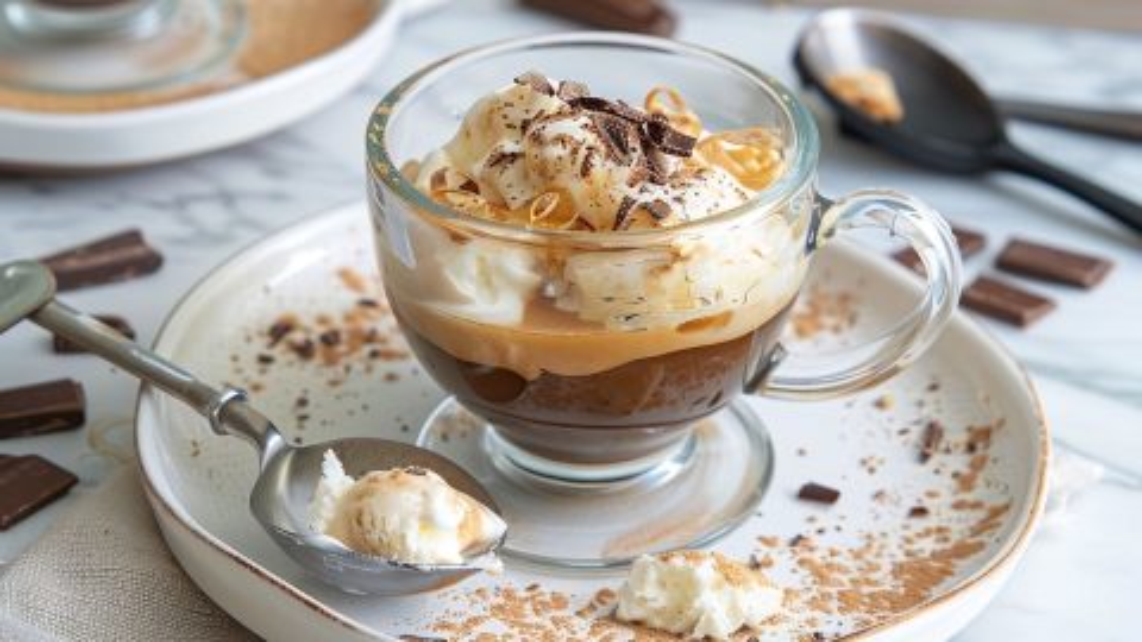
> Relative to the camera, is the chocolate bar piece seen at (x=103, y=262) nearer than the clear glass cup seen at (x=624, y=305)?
no
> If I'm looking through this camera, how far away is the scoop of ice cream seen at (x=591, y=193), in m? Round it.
0.47 metres
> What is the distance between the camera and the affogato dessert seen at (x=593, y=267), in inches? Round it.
18 inches
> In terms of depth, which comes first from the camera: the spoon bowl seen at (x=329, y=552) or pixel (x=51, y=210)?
the spoon bowl seen at (x=329, y=552)
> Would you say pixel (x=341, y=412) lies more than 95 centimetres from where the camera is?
no
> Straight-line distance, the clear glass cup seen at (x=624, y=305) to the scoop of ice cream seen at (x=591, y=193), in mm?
23 millimetres
